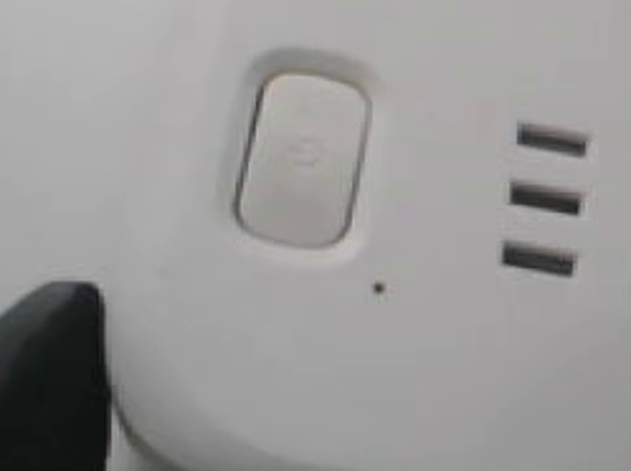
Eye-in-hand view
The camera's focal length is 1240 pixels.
Prompt: If the strip at [508, 39] tows the end switch at [302, 155] behind it, which way is the pair heading in the image, right or left?
Response: right

Prompt: If the end switch at [302, 155] were turned to face away from the strip at [508, 39], which way would it face in the image, left or right?
Response: left

Prompt: If the photo is rotated 90 degrees clockwise, which ends up farther left: the end switch at [302, 155] or the strip at [508, 39]?
Response: the end switch

